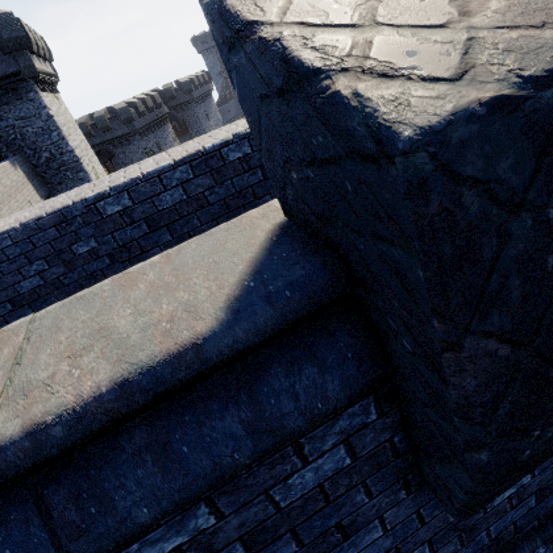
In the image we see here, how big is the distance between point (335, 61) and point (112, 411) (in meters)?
1.24

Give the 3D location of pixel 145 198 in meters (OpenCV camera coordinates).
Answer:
(-1.49, -0.92, 5.05)

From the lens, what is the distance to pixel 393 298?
1230mm

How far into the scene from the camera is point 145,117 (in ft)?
173

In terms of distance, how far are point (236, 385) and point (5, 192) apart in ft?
74.0

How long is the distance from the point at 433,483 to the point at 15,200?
23.3 meters

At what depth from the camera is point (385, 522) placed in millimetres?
2093

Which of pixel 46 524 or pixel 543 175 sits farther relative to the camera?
pixel 46 524

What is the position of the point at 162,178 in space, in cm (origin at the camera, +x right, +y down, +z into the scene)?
(-129, -114, 502)

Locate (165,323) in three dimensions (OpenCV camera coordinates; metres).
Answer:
(-0.40, 0.17, 1.60)

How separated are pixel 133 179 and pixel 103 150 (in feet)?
178

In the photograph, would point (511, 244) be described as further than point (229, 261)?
No

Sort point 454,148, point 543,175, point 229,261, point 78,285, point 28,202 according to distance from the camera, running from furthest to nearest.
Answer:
1. point 28,202
2. point 78,285
3. point 229,261
4. point 543,175
5. point 454,148

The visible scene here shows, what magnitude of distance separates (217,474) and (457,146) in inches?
51.2

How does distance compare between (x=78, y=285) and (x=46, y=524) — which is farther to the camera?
(x=78, y=285)

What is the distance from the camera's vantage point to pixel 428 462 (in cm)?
177

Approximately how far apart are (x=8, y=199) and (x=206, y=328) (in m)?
22.3

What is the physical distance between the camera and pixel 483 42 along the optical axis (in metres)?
0.98

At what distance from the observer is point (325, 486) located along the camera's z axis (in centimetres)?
185

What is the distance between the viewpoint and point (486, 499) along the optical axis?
5.37 ft

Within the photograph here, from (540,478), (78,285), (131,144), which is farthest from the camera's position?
(131,144)

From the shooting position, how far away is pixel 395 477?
6.54 ft

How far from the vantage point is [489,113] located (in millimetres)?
839
